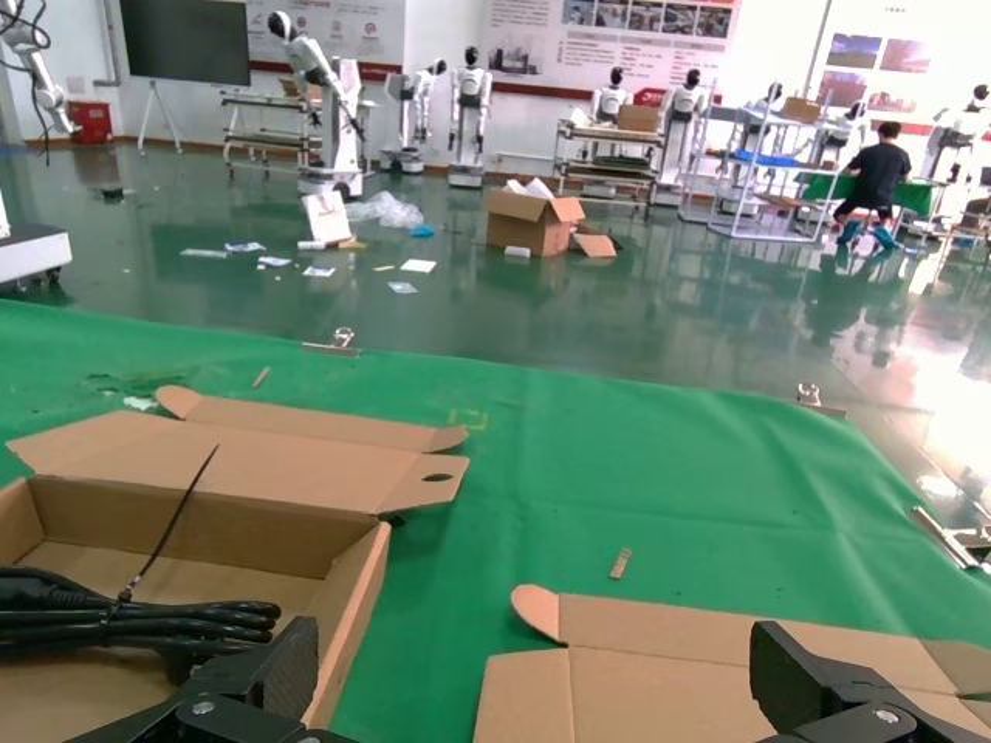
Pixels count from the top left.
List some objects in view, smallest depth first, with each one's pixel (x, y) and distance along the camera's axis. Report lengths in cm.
black cable bundle: [41, 610], 31.9 cm
open cardboard box: [623, 672], 34.8 cm
open cardboard box: [288, 506], 38.9 cm
white humanoid robot: [27, 251], 243.7 cm
open cardboard box: [541, 225], 383.4 cm
white humanoid robot: [957, 130], 441.8 cm
clear plastic bag: [384, 208], 450.4 cm
wall poster: [909, 61], 457.7 cm
white humanoid robot: [682, 106], 485.7 cm
white humanoid robot: [339, 167], 487.6 cm
black television screen: [189, 41], 502.0 cm
white humanoid robot: [607, 101], 515.1 cm
red box: [93, 119], 516.1 cm
wall poster: [555, 44], 517.5 cm
white humanoid robot: [471, 85], 517.9 cm
white humanoid robot: [415, 90], 529.9 cm

